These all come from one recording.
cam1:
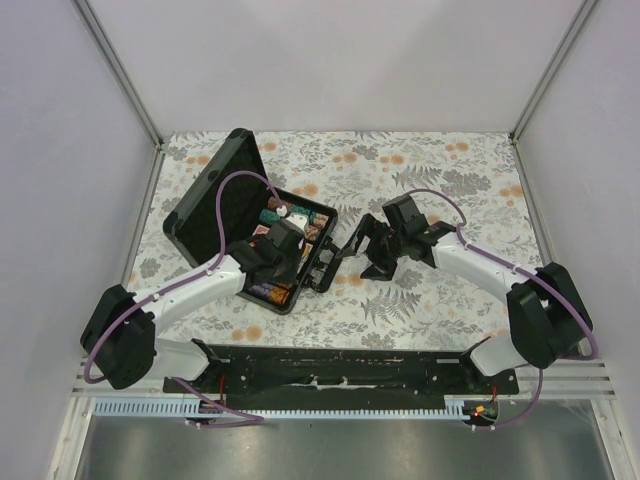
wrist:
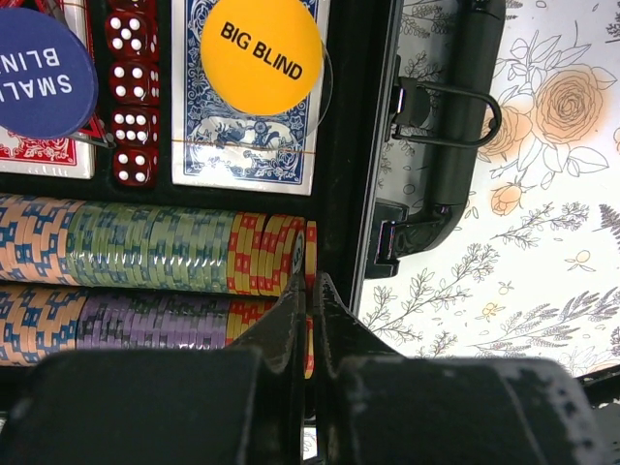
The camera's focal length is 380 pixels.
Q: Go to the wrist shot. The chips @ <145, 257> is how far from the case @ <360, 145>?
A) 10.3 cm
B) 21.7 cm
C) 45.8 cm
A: A
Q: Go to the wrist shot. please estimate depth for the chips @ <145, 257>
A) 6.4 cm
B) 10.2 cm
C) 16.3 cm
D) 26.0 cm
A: C
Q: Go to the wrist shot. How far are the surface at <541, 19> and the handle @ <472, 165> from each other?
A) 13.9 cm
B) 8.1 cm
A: B
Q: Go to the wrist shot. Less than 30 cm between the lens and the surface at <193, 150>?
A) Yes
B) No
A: A
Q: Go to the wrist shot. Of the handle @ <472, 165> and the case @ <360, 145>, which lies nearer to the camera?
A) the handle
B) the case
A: B
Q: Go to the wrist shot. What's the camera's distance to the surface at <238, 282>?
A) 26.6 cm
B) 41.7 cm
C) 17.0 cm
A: C
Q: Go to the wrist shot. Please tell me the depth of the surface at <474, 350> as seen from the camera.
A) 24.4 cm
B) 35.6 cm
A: A
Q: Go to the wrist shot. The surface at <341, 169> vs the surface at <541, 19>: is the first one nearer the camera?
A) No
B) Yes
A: B
